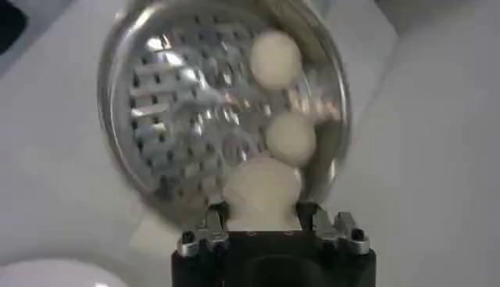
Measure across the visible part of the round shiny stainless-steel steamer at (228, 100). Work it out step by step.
Physical size ~ 29.4 cm
Opposite edges: (103, 126), (343, 78)
Size in pixels = sqrt((343 - 103)**2 + (126 - 78)**2) = 245 px
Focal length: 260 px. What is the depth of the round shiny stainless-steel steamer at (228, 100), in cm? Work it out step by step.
Depth = focal length * physical size / size in pixels = 260 * 29.4 / 245 = 31.2 cm
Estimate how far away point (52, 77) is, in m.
0.380
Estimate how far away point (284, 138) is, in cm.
33.8
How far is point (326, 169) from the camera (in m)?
0.327
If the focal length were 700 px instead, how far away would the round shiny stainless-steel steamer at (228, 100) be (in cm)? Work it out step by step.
Depth = focal length * physical size / size in pixels = 700 * 29.4 / 245 = 84.0 cm
